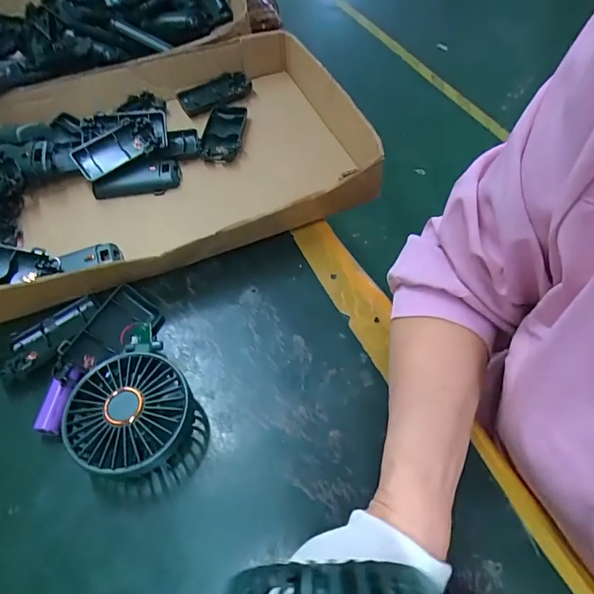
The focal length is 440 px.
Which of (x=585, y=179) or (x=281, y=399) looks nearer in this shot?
(x=585, y=179)

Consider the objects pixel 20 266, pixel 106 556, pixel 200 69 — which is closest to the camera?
pixel 106 556

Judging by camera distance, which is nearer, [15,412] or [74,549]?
[74,549]

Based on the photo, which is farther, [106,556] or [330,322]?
[330,322]

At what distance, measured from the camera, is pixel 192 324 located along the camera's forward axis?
15.46 inches

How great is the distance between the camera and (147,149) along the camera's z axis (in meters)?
0.493

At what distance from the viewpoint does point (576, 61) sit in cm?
21.2

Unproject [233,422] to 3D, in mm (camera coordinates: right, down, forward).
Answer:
(-50, 99, 343)

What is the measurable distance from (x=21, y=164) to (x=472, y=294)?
46.3 centimetres

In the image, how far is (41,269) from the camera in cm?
39.8

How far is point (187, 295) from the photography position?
0.411m

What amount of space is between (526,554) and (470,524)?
3.7 centimetres

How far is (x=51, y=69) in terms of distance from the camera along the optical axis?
0.564 meters

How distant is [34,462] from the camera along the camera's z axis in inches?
12.85

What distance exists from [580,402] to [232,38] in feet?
1.842

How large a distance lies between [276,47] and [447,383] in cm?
48.2

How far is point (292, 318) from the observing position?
0.394 m

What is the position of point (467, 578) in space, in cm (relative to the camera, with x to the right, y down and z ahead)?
(10.8, 17.9, 27.7)

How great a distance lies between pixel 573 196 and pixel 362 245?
1.102m

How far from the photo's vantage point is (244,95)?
0.562 meters

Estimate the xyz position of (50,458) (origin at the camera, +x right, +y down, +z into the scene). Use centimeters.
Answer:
(-18.5, 12.1, 32.7)

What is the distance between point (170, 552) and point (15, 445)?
5.89 inches

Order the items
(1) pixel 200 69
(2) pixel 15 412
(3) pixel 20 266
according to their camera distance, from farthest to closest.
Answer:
(1) pixel 200 69 > (3) pixel 20 266 > (2) pixel 15 412
